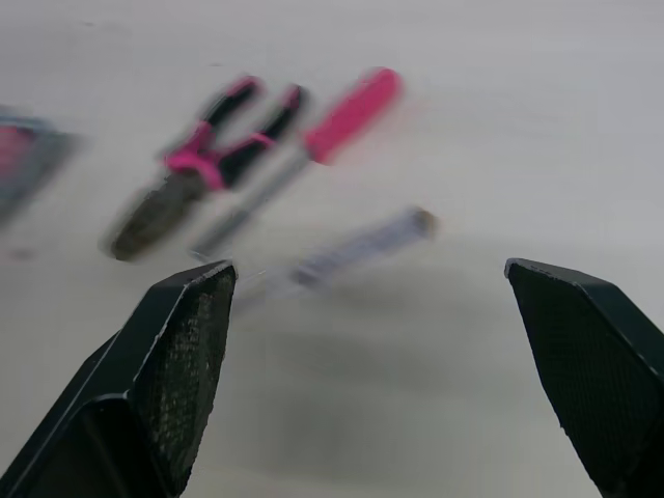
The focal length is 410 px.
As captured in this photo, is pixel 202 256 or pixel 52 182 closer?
pixel 202 256

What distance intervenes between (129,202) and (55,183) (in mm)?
51

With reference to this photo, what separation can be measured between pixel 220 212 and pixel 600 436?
0.603 ft

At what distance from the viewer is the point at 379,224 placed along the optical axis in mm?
194

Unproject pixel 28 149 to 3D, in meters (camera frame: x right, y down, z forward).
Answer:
(-0.176, -0.058, 0.229)

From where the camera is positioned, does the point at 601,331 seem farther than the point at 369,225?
No

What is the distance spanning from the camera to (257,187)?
0.218 m

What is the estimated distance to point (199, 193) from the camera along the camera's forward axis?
0.219 m

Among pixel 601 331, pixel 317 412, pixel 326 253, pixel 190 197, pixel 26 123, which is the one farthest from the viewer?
pixel 26 123

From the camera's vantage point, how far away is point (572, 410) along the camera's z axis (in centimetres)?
7.5

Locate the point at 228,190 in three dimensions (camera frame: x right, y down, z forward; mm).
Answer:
(-58, -33, 220)

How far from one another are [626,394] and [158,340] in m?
0.072

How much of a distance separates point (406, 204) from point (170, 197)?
12.1 centimetres

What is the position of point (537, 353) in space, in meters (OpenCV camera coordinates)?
(0.044, 0.023, 0.088)

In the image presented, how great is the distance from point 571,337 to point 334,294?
10.6cm

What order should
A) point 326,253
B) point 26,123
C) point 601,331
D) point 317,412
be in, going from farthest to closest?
point 26,123 → point 326,253 → point 317,412 → point 601,331

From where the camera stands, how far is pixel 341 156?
0.227 metres

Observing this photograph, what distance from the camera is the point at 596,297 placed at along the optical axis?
0.070m

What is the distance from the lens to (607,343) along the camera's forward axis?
65 millimetres

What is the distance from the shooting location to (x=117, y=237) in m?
0.199

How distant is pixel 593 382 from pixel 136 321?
0.077 meters

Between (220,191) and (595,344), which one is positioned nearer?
(595,344)

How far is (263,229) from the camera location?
0.654 feet
